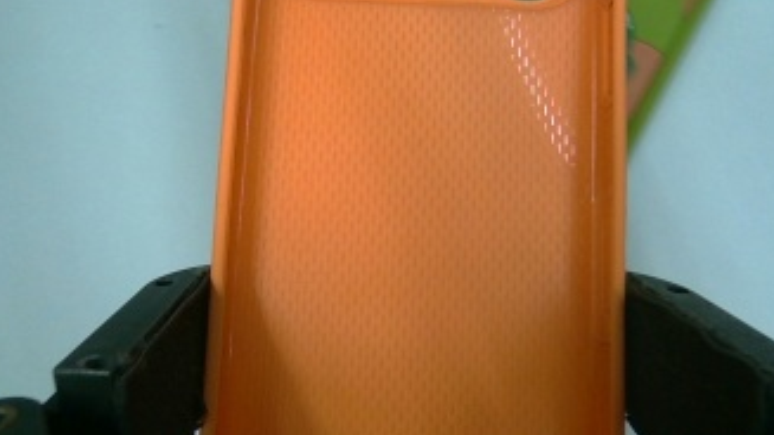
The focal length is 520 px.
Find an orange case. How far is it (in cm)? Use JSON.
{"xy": [417, 419], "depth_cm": 8.3}
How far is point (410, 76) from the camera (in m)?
0.09
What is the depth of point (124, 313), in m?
0.07
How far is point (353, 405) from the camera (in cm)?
8.3
